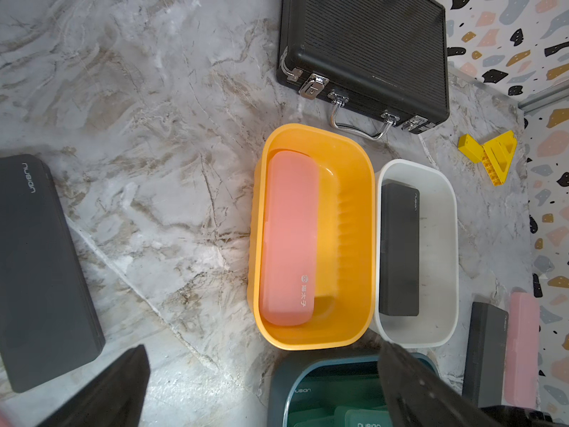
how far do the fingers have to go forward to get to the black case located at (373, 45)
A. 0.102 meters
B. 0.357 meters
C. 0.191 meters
B.
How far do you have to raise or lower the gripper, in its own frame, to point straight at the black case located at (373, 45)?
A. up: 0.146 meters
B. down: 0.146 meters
A.
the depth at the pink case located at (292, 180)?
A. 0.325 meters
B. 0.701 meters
A.
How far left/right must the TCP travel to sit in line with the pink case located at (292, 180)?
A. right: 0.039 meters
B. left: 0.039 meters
A.
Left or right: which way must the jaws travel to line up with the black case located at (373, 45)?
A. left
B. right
B.
